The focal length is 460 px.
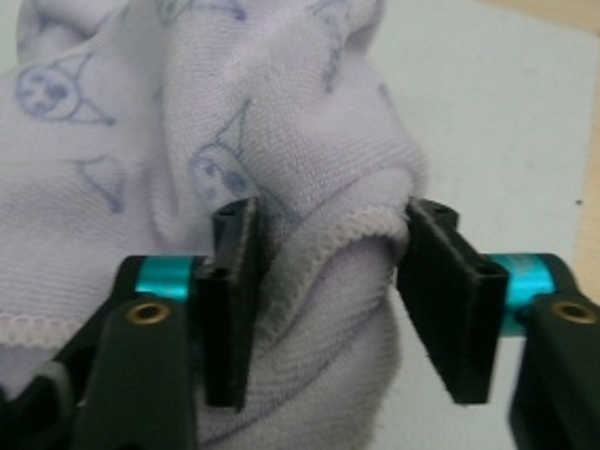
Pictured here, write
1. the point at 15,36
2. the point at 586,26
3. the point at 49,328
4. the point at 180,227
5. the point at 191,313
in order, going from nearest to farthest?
the point at 191,313
the point at 49,328
the point at 180,227
the point at 15,36
the point at 586,26

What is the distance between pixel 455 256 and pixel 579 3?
32.4 centimetres

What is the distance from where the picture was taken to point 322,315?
9.3cm

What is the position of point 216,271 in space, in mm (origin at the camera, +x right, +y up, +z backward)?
(-14, -8, -75)

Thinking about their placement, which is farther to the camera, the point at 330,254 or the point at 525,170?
the point at 525,170

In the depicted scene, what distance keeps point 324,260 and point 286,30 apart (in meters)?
0.067

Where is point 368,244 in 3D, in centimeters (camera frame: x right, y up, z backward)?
(1.4, -0.4, -9.6)

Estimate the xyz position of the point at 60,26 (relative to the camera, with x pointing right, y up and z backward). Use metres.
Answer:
(-0.106, 0.087, -0.196)

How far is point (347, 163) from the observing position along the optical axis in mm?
103

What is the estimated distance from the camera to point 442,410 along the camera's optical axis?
0.525ft

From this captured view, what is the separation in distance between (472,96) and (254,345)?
19.6 centimetres

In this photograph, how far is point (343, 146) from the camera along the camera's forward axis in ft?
0.344

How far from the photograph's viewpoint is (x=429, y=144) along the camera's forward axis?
0.219 metres

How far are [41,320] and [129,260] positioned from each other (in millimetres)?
34

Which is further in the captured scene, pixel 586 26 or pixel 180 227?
pixel 586 26

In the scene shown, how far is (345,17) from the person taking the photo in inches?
5.14

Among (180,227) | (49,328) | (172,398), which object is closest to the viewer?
(172,398)

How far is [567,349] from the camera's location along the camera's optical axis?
0.205 ft

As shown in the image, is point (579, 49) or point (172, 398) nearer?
point (172, 398)

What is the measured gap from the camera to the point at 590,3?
0.313 meters

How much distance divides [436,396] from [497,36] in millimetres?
204

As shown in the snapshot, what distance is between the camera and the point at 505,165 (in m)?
0.215
